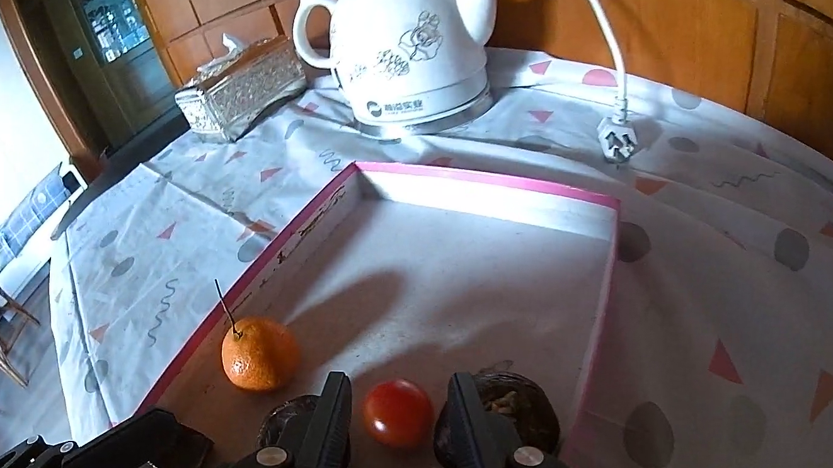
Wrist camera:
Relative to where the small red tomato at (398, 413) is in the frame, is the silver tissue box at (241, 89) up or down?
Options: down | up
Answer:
up
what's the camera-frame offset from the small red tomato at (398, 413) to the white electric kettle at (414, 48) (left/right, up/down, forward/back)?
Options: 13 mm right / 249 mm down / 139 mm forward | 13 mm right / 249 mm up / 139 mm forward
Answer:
13 mm right / 249 mm up / 139 mm forward
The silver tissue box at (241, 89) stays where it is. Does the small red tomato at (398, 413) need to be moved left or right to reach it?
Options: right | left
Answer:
left
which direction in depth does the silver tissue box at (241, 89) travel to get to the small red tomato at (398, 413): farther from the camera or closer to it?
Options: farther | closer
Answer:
closer
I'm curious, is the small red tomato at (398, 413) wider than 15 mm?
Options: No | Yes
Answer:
Yes
